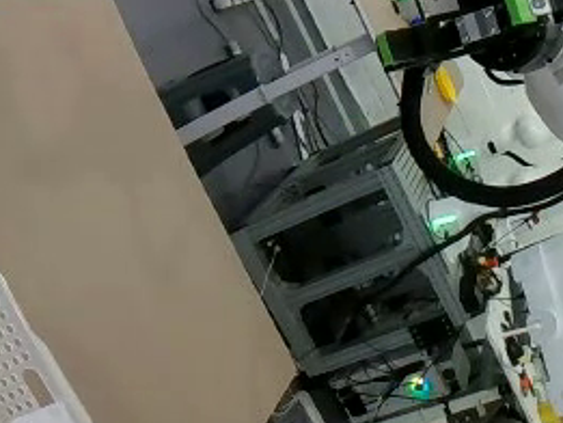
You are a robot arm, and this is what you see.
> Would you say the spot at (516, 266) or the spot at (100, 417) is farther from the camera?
The spot at (516, 266).
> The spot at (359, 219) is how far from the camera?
About 2.60 m.
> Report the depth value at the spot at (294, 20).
About 4.04 m.
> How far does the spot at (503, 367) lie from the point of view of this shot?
About 2.27 m.
